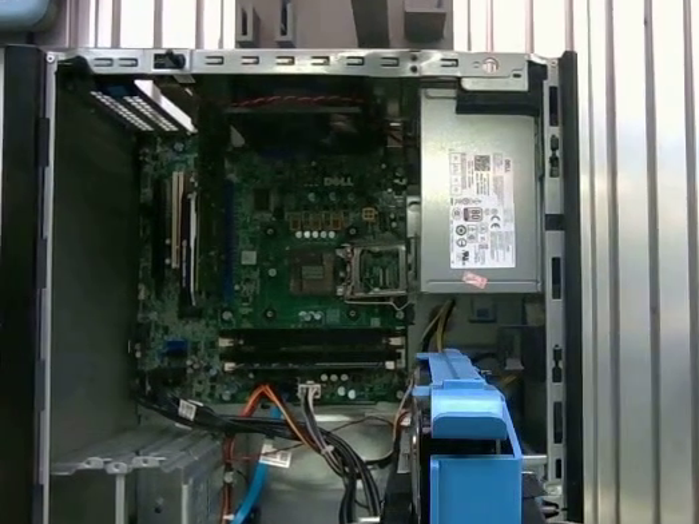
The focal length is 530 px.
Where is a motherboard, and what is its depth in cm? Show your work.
Location: (289, 301)
Opposite edges: (139, 268), (408, 277)
Size in the image = √((408 − 139)² + (277 − 268)²) = 269 px
Physical size ≈ 24.4 cm
Distance from the camera = focal length × physical size ÷ size in the image = 530 × 24.4 ÷ 269 = 48.1 cm
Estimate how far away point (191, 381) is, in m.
0.47
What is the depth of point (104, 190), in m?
0.41
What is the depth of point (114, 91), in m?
0.36
